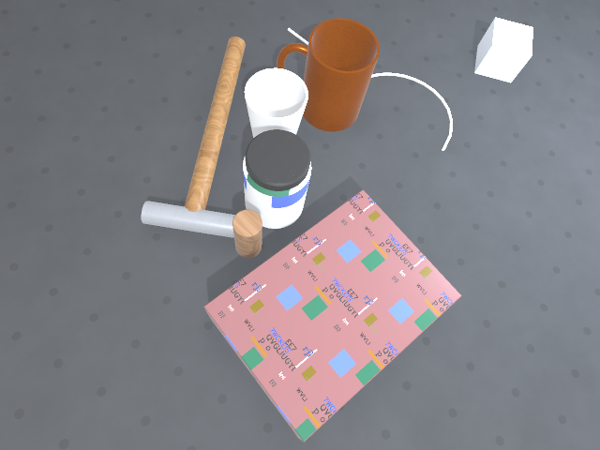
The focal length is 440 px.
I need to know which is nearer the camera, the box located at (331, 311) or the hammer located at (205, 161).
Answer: the box
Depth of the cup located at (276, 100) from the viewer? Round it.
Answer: 21 inches
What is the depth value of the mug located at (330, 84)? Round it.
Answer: 20 inches
